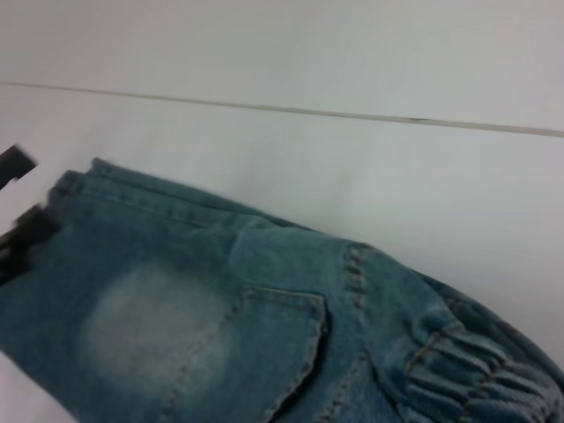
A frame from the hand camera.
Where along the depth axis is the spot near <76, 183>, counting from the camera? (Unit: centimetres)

52.8

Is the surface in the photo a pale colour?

Yes, the surface is white or very light grey.

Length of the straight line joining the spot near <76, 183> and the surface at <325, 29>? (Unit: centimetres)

28.3

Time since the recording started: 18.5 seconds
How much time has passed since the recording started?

18.5 seconds

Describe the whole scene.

A blue denim garment with a faded patch, visible stitching and a pocket lies on a plain white surface. A thin line or seam runs across the surface behind it. Dark, blurry gripper tips show at the left edge.

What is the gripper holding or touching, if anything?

Seemingly the edge of a denim garment

